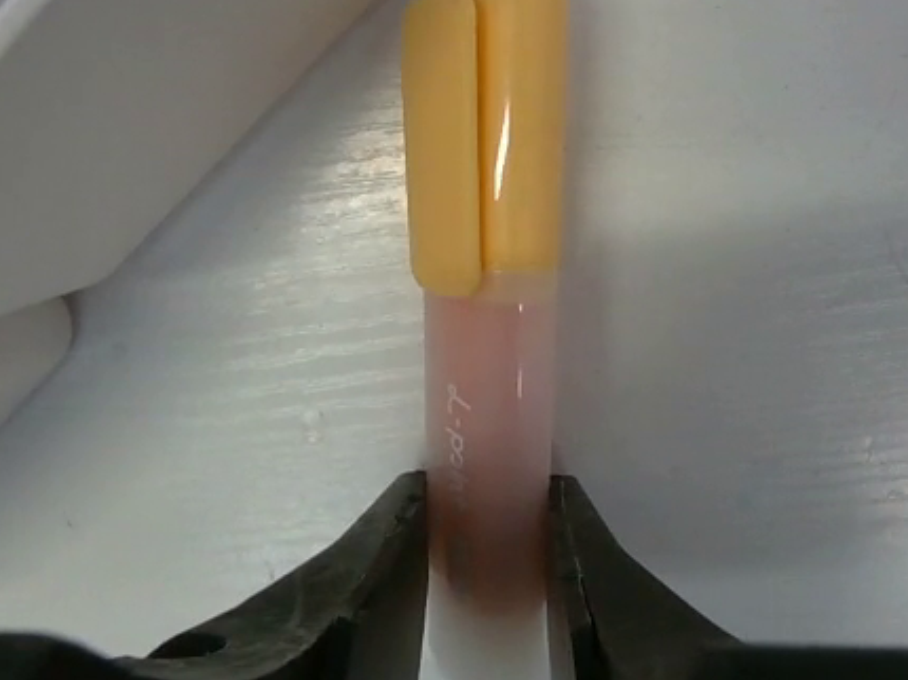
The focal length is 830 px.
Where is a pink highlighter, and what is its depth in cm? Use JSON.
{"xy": [486, 28], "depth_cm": 11.0}
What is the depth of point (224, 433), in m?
0.152
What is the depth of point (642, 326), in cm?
13.9
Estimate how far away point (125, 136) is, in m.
0.098
